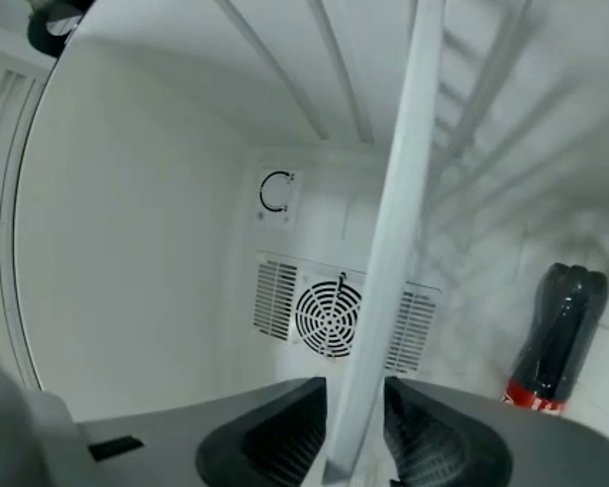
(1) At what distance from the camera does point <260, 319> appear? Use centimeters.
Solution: 24.4
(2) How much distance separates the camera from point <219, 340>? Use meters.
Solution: 0.244
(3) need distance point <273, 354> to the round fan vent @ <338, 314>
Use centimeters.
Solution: 9.9
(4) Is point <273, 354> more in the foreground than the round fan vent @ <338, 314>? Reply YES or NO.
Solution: NO.
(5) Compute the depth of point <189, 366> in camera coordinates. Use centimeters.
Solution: 20.6
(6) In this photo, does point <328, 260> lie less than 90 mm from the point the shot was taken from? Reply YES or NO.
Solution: NO.
